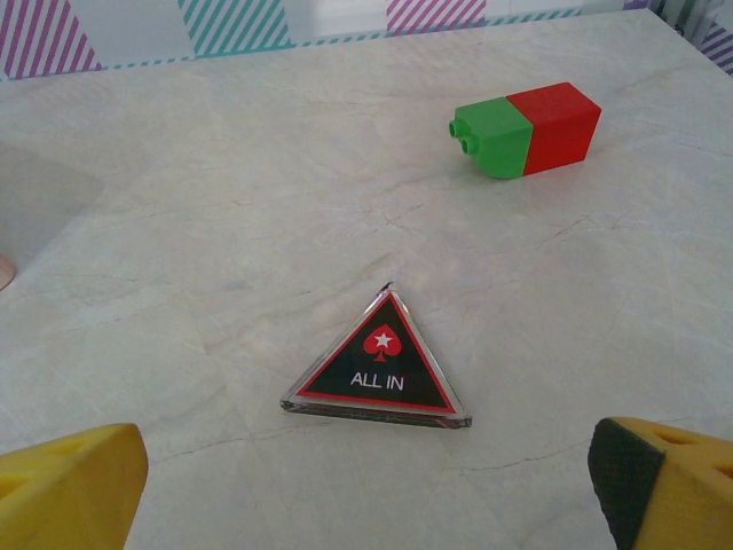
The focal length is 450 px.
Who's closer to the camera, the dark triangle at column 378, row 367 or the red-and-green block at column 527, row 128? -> The dark triangle.
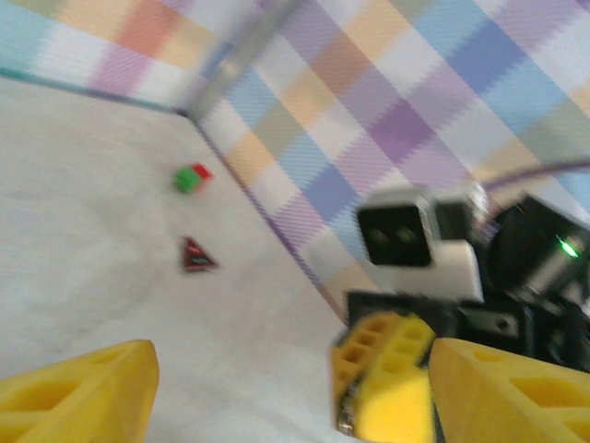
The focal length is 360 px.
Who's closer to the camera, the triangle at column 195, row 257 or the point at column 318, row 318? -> The triangle at column 195, row 257.
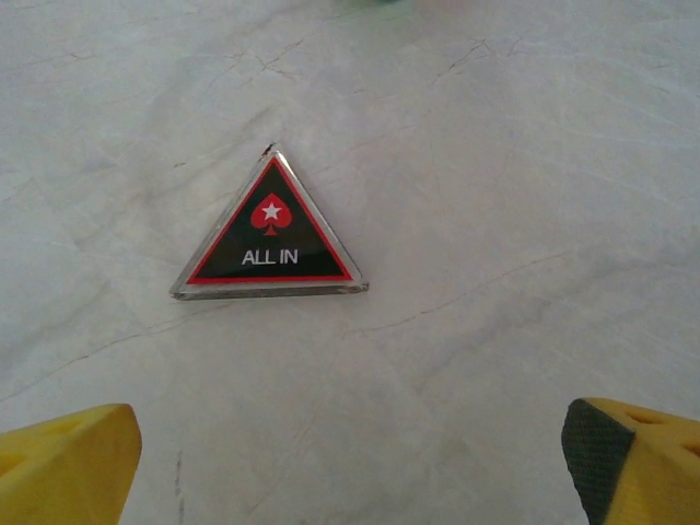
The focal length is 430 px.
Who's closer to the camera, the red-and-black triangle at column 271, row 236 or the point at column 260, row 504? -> The point at column 260, row 504.
